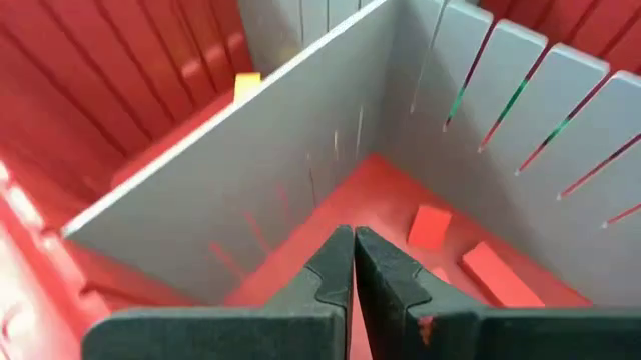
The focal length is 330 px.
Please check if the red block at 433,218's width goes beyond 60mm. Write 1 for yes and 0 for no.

0

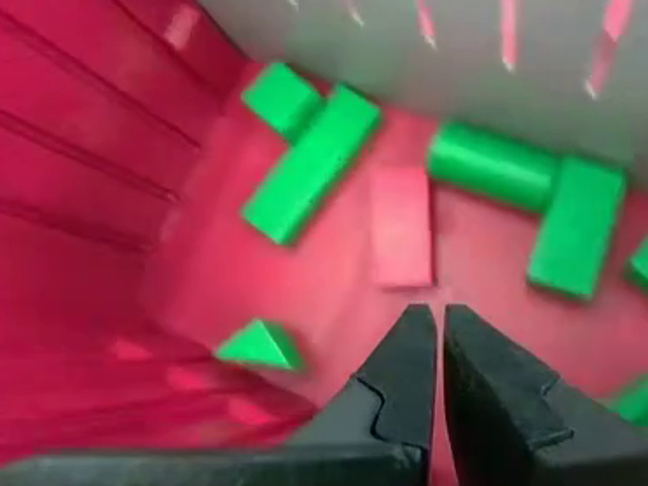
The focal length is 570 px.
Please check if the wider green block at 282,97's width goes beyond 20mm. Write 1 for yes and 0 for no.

1

